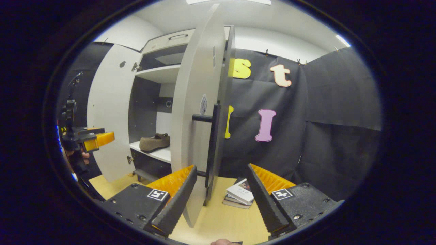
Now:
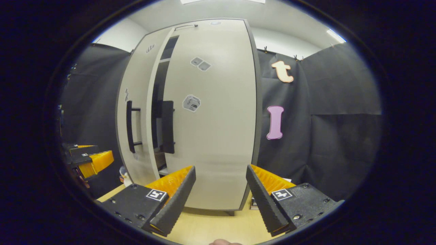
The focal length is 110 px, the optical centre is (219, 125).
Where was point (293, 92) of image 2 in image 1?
[289, 97]
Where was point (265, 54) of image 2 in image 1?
[265, 57]
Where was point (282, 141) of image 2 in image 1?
[271, 144]
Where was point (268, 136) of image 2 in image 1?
[257, 138]
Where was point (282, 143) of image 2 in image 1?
[271, 146]
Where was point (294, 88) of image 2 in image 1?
[290, 93]
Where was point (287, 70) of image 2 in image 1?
[286, 74]
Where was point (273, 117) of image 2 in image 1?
[263, 120]
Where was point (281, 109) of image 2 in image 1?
[273, 112]
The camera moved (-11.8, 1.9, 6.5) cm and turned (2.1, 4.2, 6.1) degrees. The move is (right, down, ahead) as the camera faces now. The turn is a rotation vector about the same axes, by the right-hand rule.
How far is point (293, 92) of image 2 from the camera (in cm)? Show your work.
Match in image 1: (289, 97)
Lens distortion: too large to triangulate
Depth by eye ≈ 67.5 cm
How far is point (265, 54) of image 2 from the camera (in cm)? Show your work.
Match in image 1: (265, 57)
Lens distortion: too large to triangulate
Depth by eye ≈ 66.9 cm
